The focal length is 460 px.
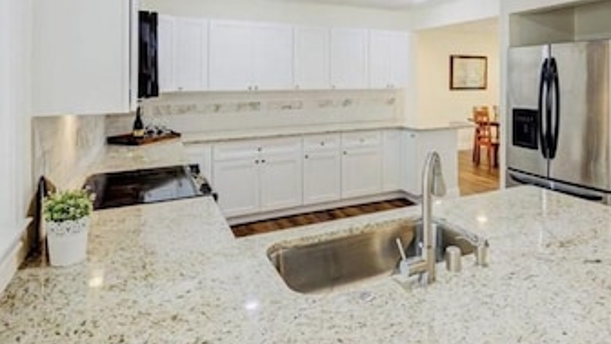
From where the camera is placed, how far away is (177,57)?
4.41 m

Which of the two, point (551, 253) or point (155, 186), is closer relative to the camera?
point (551, 253)

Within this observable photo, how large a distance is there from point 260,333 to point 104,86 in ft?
3.40

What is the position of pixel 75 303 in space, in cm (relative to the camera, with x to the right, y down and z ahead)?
(-53, 30, 123)

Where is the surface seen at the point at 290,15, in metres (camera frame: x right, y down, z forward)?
(-0.16, -1.68, 4.83)

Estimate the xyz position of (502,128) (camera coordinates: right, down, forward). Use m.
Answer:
(1.65, -0.36, 3.67)

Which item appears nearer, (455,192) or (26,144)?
(26,144)

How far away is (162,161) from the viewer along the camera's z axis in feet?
10.7

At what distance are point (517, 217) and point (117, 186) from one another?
1.90 metres

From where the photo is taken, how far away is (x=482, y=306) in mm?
1111

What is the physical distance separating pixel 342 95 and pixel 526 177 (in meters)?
2.56

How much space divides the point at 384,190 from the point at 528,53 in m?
2.35

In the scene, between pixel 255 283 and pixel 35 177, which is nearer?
pixel 255 283

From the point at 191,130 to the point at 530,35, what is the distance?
338 centimetres

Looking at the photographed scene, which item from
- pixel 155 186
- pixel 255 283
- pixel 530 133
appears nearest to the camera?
pixel 255 283

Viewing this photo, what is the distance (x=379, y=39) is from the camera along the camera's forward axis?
202 inches

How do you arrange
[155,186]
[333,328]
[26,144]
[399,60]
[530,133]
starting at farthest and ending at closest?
[399,60], [530,133], [155,186], [26,144], [333,328]

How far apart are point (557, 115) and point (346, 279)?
2.24 metres

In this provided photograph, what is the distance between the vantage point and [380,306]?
112 centimetres

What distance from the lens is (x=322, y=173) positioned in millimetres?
4903

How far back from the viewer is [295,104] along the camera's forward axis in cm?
531

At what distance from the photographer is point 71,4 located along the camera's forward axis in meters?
1.55

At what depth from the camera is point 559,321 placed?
1032mm
